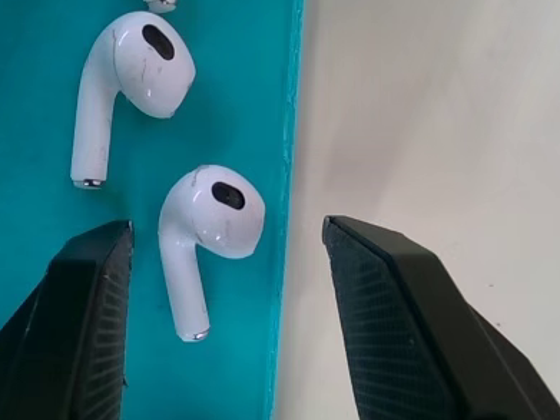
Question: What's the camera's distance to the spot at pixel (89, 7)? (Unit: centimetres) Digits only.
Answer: 10.4

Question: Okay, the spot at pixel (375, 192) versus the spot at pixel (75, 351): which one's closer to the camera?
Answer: spot at pixel (75, 351)

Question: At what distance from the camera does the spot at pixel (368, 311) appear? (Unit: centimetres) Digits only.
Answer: 8.3

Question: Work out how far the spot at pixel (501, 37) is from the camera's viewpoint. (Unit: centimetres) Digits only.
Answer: 13.4

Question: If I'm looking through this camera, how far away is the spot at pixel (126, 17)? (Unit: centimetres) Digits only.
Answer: 9.3

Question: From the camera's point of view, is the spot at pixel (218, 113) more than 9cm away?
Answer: yes

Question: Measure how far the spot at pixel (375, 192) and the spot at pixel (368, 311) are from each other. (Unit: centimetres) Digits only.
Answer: 5.0

